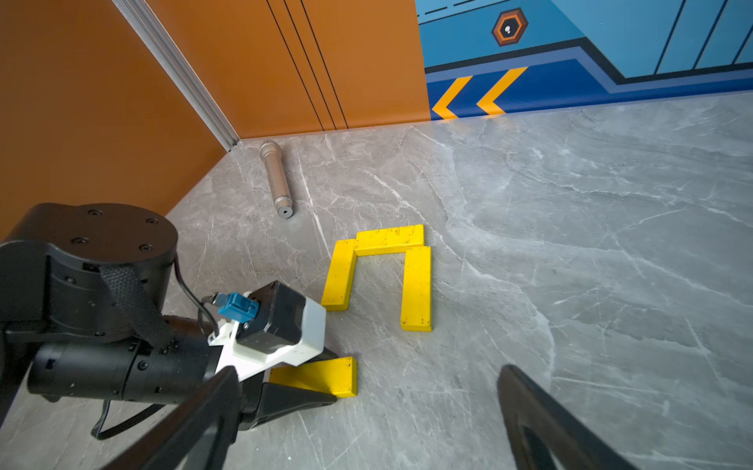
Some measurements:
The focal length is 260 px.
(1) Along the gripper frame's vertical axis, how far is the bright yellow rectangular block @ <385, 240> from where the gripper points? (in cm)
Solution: The gripper should go 7.4 cm down.
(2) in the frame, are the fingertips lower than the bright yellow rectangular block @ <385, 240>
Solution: Yes.
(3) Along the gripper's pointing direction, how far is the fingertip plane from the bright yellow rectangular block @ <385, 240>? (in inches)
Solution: 9.2 in more.
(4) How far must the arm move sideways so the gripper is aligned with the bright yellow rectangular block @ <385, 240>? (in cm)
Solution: My estimate is 1.9 cm right.
